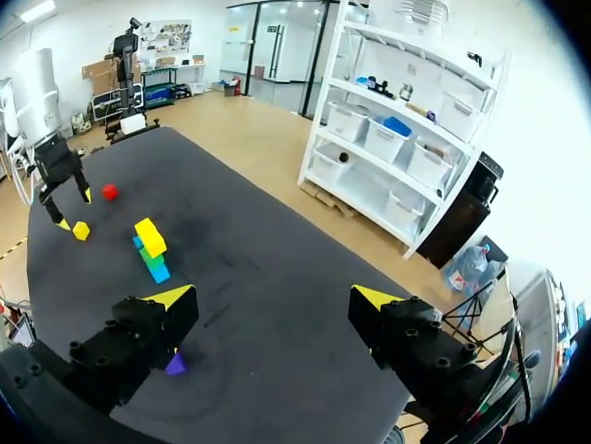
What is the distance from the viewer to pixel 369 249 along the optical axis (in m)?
1.501

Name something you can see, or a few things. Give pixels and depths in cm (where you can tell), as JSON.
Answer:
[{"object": "loose yellow cube", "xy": [80, 230]}, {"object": "purple cube", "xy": [176, 364], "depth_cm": 21.0}, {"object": "dark table", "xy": [260, 226], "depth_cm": 46.8}, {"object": "red cube", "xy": [108, 191], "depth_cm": 38.7}]

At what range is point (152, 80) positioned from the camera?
2.472m

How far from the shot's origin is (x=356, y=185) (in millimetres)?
1715

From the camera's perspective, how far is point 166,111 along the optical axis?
8.507ft

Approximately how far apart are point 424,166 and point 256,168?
141.9 cm

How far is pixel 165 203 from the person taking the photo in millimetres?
447

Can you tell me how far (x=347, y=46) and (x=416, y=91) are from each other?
0.841 m

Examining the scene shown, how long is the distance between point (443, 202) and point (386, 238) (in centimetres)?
58.2

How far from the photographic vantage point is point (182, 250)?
14.83 inches

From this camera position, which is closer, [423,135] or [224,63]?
[423,135]

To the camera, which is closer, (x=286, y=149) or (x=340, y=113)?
(x=340, y=113)

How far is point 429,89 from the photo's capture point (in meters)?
1.173

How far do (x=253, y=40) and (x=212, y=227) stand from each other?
13.778ft

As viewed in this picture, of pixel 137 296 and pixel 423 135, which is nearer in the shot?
pixel 137 296

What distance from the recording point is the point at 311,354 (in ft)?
0.973

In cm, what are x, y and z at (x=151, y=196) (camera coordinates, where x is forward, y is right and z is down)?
(45.1, -36.7, -6.2)

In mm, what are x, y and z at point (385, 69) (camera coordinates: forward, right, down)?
(1302, 770, -1244)
